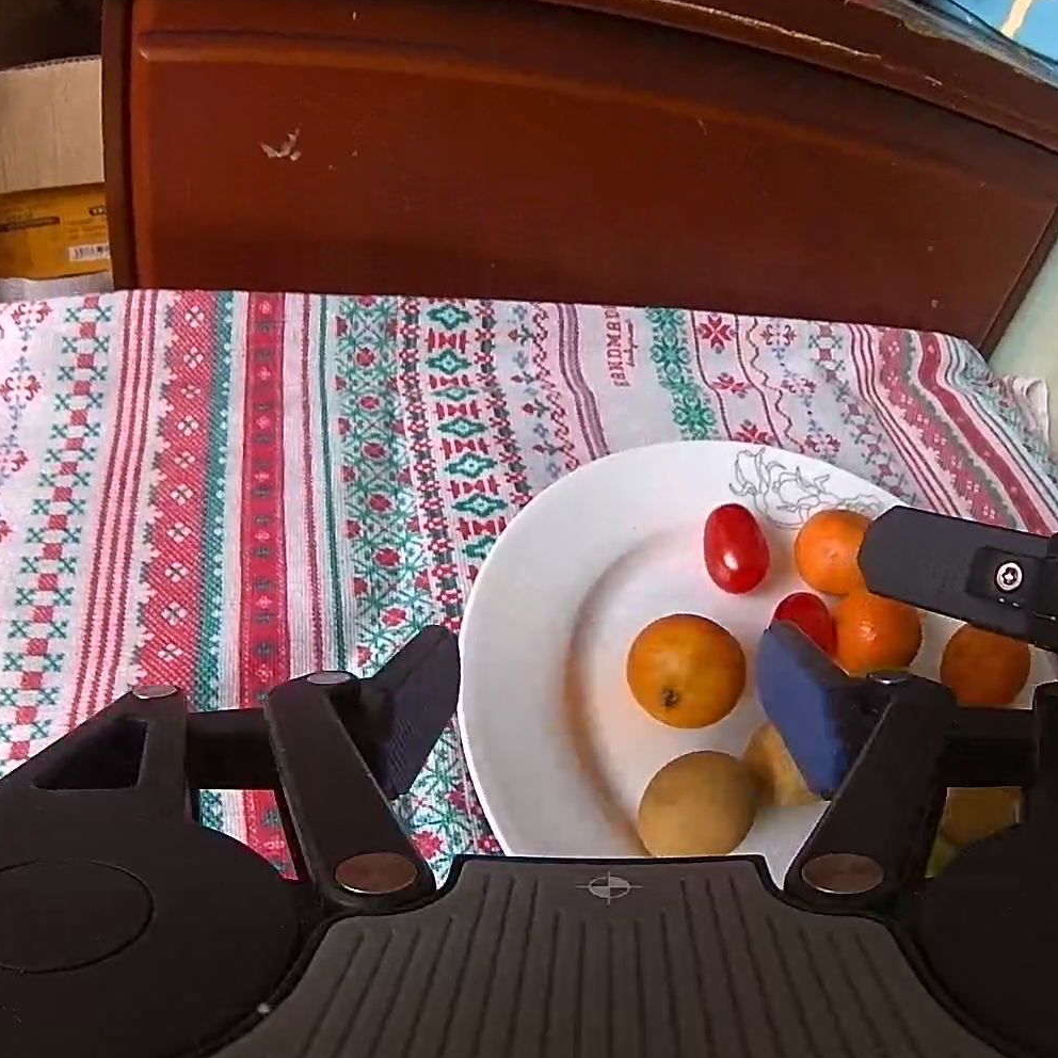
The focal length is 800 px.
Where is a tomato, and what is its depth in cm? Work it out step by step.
Location: (737, 552)
Edge pixels: (736, 505), (736, 593)
Apparent size = 593 - 505 = 88 px
True size ≈ 2.9 cm
Distance = focal length × true size / apparent size = 800 × 2.9 / 88 = 26.4 cm
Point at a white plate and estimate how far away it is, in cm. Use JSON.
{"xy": [600, 552], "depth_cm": 24.5}
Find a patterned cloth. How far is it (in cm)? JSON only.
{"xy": [14, 514], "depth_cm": 19.9}
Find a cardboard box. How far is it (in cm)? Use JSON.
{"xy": [26, 129], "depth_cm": 31.7}
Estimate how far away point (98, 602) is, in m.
0.191
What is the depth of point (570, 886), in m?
0.059
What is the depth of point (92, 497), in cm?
21.4
